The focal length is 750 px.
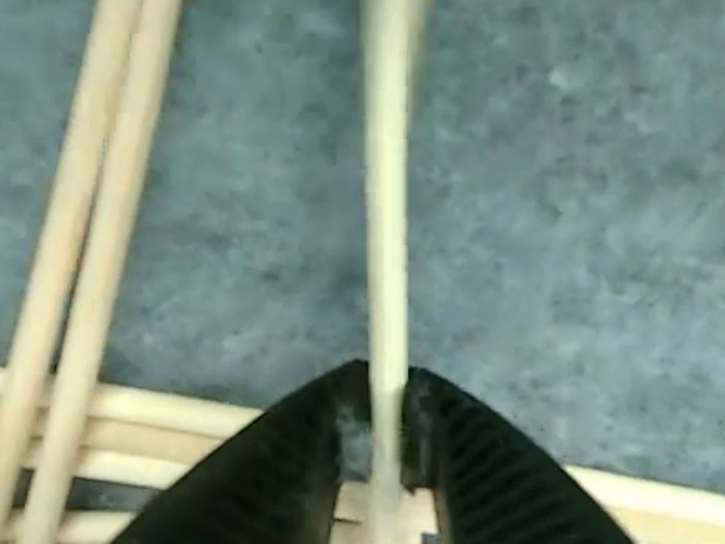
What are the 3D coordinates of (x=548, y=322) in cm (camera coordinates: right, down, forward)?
(3.1, 0.8, 12.2)

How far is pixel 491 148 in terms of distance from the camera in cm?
11.2

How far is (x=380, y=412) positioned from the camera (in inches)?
4.59

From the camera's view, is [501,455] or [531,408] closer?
[501,455]

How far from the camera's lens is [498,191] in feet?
0.376

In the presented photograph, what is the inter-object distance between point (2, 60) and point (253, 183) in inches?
1.55

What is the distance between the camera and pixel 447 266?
120 millimetres

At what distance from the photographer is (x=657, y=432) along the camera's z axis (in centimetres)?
12.8

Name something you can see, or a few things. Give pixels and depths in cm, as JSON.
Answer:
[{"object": "chopstick", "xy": [390, 213], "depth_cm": 11.1}]

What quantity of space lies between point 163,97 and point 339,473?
6.1 centimetres

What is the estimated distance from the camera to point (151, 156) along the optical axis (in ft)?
0.382

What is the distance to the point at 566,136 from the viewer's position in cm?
11.1

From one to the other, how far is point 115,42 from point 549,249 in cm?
7.1

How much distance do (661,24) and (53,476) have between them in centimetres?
11.9

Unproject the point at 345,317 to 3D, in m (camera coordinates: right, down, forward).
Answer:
(-0.003, 0.007, 0.124)

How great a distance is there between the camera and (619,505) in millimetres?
129

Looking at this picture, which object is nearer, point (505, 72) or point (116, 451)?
point (505, 72)
